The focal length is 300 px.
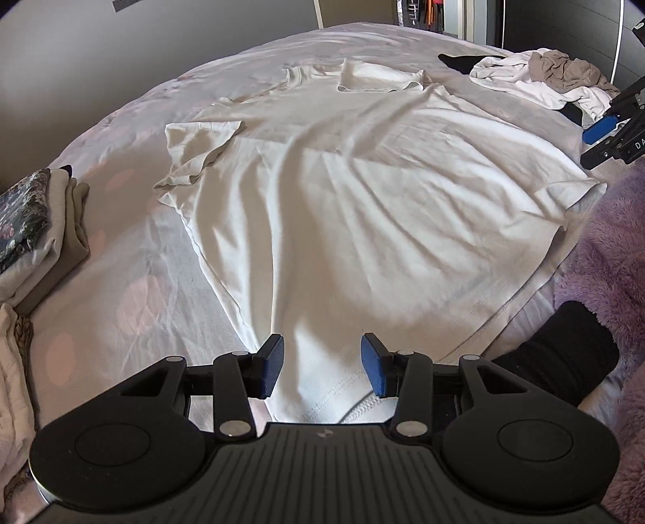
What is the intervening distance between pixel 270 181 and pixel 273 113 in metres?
0.215

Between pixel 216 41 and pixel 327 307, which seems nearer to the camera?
pixel 327 307

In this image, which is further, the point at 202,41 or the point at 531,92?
the point at 202,41

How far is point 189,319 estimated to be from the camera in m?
0.265

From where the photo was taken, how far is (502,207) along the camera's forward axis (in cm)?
28.0

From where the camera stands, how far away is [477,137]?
361 millimetres

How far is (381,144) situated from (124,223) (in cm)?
38.6

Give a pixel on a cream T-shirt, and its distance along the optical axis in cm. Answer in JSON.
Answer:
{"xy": [363, 193], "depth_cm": 32.0}

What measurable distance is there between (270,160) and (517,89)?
1.813ft

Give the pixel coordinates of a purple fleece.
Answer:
[612, 250]

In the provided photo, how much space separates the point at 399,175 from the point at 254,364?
0.289m

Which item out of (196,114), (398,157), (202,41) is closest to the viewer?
(398,157)

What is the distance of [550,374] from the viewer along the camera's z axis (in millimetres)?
158

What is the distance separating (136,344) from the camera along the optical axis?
10.01 inches

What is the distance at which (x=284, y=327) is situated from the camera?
242mm

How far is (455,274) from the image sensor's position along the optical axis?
0.248 m

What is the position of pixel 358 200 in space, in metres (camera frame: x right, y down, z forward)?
(0.038, -0.073, 0.315)

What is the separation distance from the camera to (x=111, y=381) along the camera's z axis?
232 mm

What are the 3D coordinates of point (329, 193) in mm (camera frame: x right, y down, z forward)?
(7, -84, 327)

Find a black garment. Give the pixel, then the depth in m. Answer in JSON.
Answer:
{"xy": [564, 359], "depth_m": 0.161}
